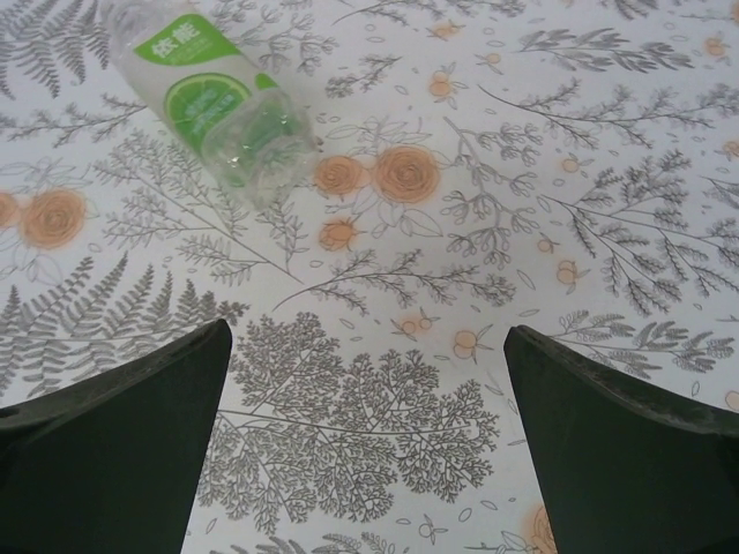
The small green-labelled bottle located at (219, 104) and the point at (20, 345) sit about 17.5 centimetres from each other.
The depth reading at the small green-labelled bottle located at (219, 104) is 22.5 centimetres.
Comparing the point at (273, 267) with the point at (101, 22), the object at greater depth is the point at (101, 22).
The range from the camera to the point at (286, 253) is 25.9 centimetres.
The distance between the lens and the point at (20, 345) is 25.0 centimetres.
